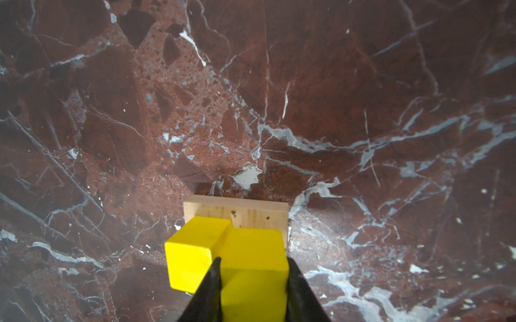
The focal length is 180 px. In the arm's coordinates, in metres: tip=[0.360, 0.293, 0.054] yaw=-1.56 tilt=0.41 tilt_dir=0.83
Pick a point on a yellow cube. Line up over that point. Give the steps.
Yellow cube: at (253, 248)
Spot straight below the gripper: (249, 266)
Offset right in the picture ≈ 0.002 m
Offset up in the picture ≈ 0.011 m
Picture right, in the arm's axes = (cos(yaw), sin(yaw)) = (cos(-1.56), sin(-1.56)) = (0.011, -1.000)
Picture up, in the arm's axes = (-sin(yaw), cos(yaw)) = (1.000, 0.011)
Move = offset right * picture right + offset up * picture up = 0.002 * (0.011, -1.000) + 0.011 * (1.000, 0.011) = (0.011, -0.002) m
New position = tip + move = (0.360, 0.293) + (0.011, -0.002) = (0.371, 0.291) m
Length of the move = sqrt(0.011^2 + (-0.002)^2) = 0.011 m
Lined up before the move (within 0.02 m)? 0.011 < 0.02, so yes
